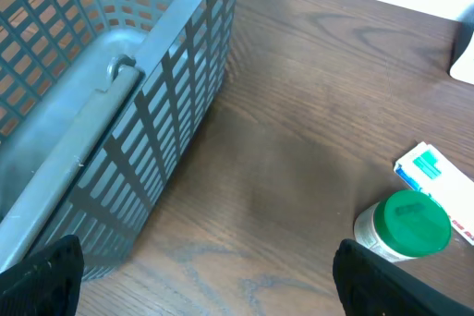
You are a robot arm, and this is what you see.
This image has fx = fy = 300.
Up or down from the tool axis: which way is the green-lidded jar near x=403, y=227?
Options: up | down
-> down
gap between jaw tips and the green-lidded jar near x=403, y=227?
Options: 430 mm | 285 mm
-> 285 mm
